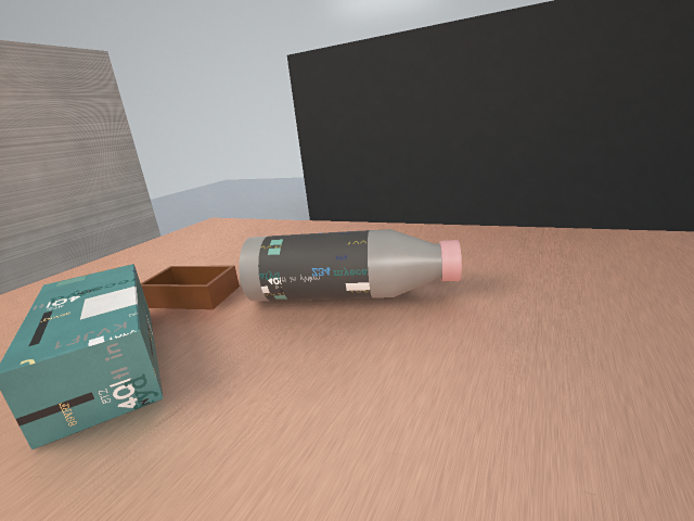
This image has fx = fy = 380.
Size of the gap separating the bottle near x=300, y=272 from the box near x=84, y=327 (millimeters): 65
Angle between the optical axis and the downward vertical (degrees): 69
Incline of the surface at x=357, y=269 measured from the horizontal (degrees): 76
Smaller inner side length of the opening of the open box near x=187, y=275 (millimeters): 37
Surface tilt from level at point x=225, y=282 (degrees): 89
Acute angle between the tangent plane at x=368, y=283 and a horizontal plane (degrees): 78
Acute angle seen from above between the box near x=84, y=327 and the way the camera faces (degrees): 28
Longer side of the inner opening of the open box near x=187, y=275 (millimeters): 60
